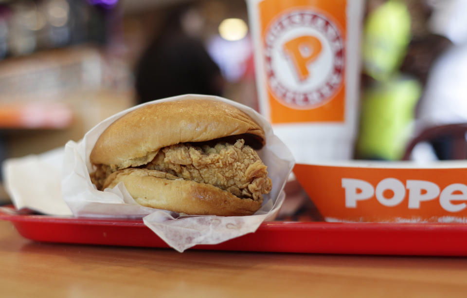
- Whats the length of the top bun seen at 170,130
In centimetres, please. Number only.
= 10.4
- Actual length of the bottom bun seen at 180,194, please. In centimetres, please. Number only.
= 10.0
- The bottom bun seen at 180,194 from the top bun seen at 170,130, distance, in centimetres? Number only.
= 4.2
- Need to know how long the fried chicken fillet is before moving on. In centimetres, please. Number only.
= 11.6
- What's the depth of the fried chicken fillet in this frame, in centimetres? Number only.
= 36.3
